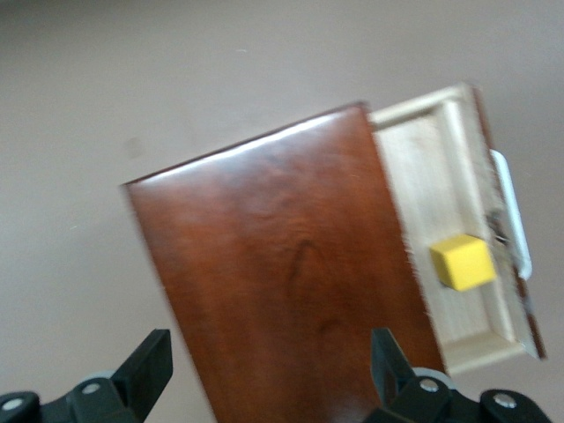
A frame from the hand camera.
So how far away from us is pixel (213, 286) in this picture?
That's 35.5 cm.

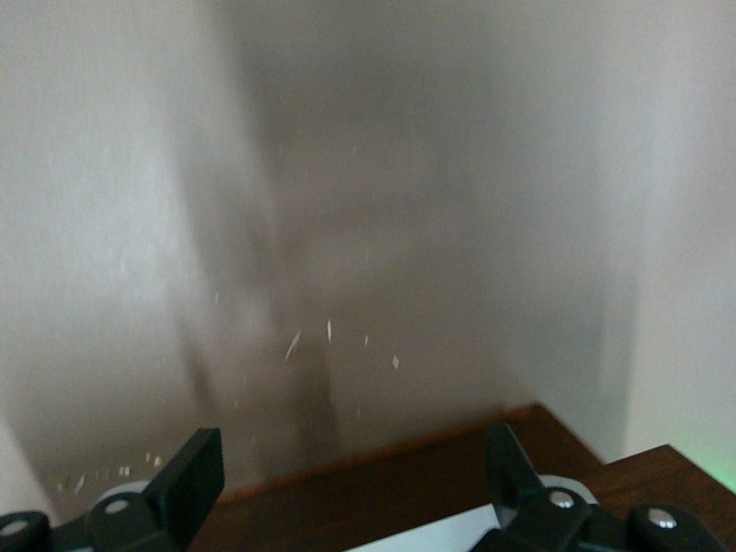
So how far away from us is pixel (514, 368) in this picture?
That's 30.3 cm.

